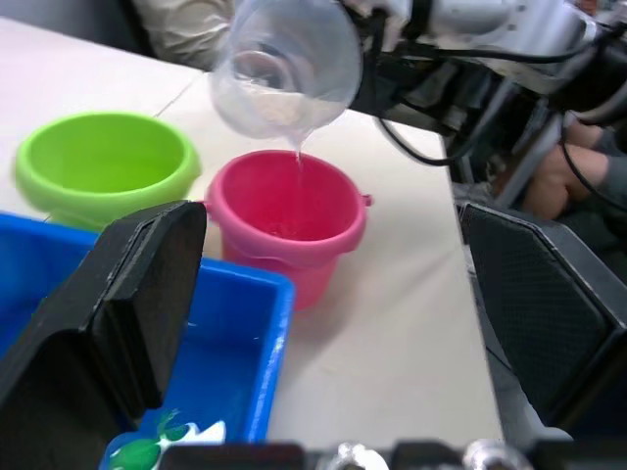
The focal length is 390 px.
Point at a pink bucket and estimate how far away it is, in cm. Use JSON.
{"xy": [288, 215], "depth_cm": 33.6}
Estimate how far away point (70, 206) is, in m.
0.25
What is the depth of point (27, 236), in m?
0.23
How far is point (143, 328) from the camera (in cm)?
6.1
